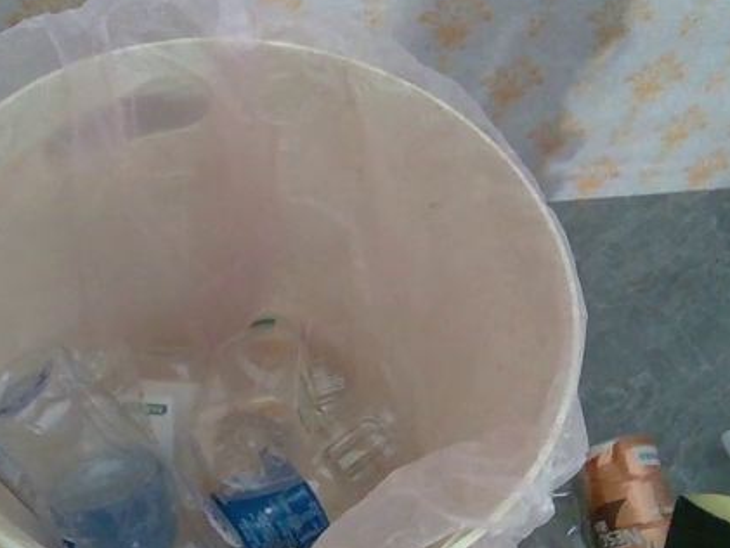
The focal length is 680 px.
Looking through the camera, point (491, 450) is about 0.248 m away.
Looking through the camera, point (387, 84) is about 0.336 m away.
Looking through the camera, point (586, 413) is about 0.598 m away.
